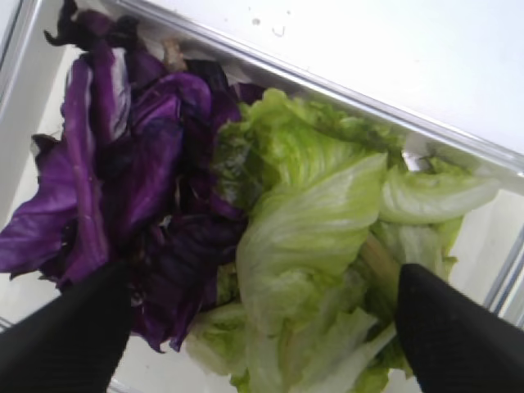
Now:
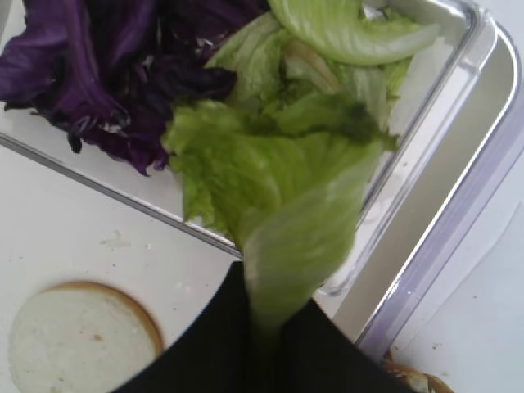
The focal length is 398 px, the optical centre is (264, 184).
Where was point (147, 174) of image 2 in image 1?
[162, 351]
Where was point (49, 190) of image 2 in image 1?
hidden
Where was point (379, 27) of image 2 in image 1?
[425, 181]
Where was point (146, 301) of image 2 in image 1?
out of view
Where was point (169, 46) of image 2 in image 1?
[189, 205]
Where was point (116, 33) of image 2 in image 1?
[131, 198]
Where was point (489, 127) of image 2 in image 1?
out of view
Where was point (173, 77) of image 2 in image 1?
[192, 240]
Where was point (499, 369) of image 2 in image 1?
out of view
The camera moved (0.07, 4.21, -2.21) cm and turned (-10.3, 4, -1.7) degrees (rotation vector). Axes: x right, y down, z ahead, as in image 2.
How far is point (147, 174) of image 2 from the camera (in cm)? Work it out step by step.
In image 1: (162, 351)
Lens distortion: small
Without the rotation = (162, 351) rotated by (10.3, -4, 1.7) degrees = (135, 271)
Shift in y = 271 - 174 = 97 px
Pixels from centre = 271 - 184 = 87 px
Depth = (focal length * move down - pixels from centre * move ahead) / shift = (398 * 4.21 - 87 * (-2.21)) / 97 = (1675.58 - (-192.27)) / 97 = 1867.85 / 97 = 19.3 cm
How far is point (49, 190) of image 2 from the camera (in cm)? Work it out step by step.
In image 1: hidden, so can't triangulate
Depth ≈ 23.3 cm
